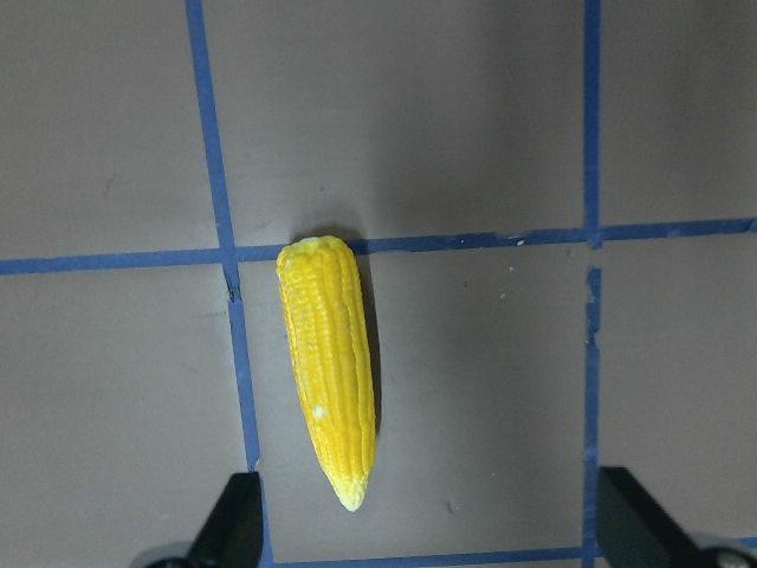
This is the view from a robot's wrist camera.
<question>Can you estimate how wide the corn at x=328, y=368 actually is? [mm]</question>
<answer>It's about 49 mm across.</answer>
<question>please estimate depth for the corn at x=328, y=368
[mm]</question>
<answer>Roughly 335 mm from the viewpoint.</answer>
